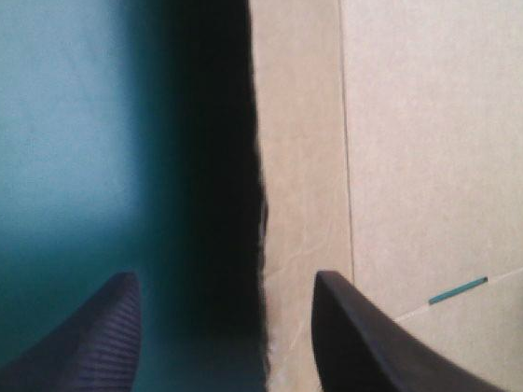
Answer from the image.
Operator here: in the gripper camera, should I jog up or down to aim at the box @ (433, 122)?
Up
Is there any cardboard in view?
Yes, there is.
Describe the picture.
Two dark, blurry gripper fingers are at the bottom of the view, with a dark teal surface on the left and tan cardboard on the right.
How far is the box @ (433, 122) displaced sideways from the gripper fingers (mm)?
Right: 113 mm
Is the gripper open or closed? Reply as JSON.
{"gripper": "open"}
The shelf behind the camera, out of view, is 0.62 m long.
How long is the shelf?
0.62 m
